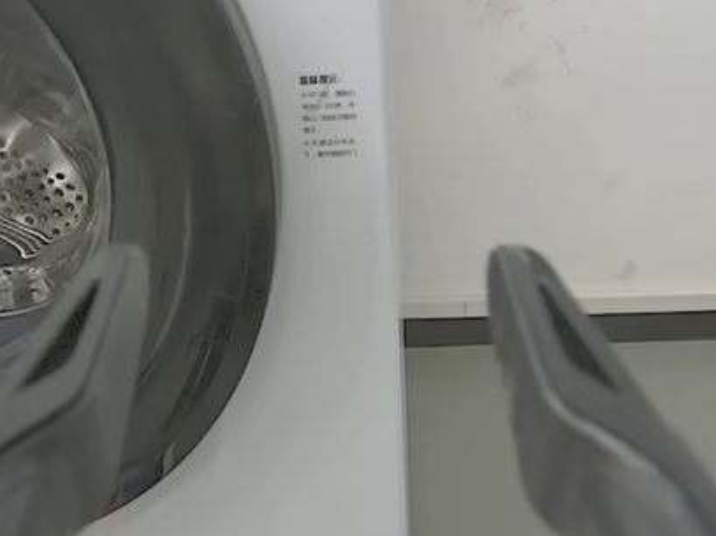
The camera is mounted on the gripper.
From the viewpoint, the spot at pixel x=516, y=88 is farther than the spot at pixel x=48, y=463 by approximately 985mm.
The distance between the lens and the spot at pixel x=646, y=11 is 1019mm.
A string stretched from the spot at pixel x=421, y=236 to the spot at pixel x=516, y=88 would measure 222mm.
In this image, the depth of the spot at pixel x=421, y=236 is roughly 1141mm.
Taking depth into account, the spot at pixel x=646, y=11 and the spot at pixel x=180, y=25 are 765mm apart.
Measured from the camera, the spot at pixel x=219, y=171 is 436mm away.
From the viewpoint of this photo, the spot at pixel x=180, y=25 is 405mm away.
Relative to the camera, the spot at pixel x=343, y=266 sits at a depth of 504mm.
